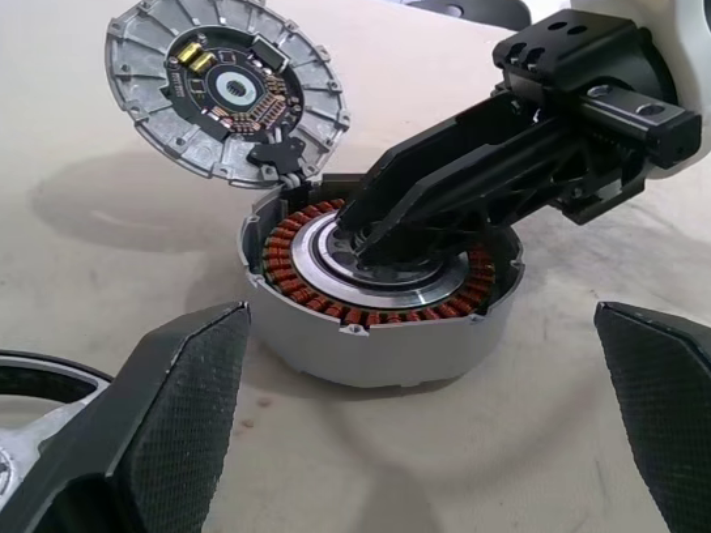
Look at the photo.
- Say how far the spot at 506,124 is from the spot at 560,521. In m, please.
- approx. 0.118 m
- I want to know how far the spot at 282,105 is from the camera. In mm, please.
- approx. 181 mm
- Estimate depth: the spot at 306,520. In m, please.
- approx. 0.119 m
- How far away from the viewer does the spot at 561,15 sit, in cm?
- approx. 15.6 cm
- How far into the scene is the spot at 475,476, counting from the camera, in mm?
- approx. 132 mm
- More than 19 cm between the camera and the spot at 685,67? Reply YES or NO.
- NO
